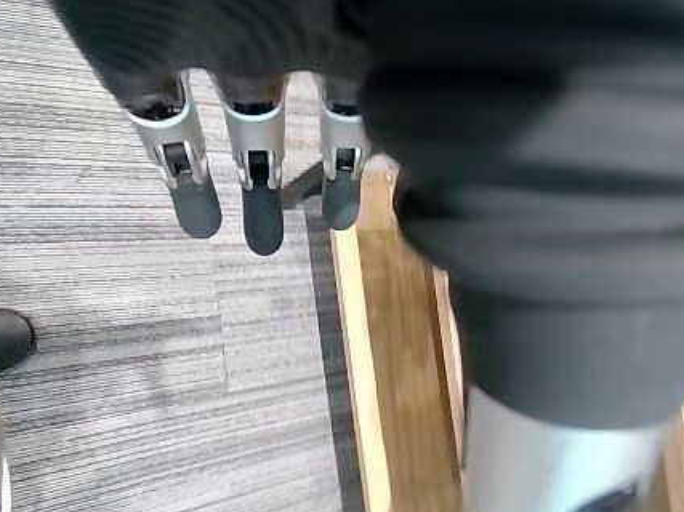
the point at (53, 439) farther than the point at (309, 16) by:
15.7 inches
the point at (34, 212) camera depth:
19.6 inches
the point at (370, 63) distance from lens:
2.7 inches
